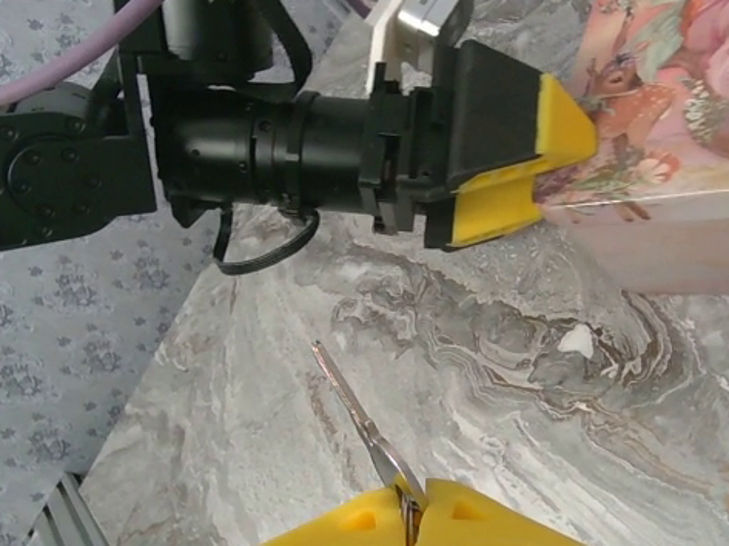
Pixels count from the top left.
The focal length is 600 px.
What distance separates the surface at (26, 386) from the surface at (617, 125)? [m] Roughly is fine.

Approximately 0.69 meters

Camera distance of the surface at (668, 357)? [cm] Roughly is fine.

Approximately 27 centimeters

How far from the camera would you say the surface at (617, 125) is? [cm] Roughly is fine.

Approximately 25 centimeters

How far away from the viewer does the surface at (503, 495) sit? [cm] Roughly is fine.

Approximately 30 centimeters

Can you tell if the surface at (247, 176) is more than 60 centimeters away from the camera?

No

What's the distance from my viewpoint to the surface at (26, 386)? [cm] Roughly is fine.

Approximately 70 centimeters

